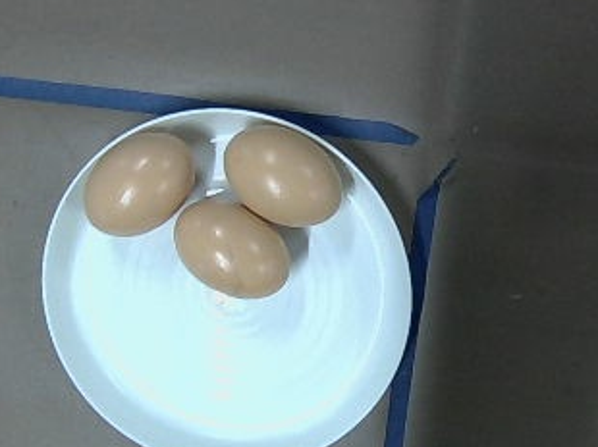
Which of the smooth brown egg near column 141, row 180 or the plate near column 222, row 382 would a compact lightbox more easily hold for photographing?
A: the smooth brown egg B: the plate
A

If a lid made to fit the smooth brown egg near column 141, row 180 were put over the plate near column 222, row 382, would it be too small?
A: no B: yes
B

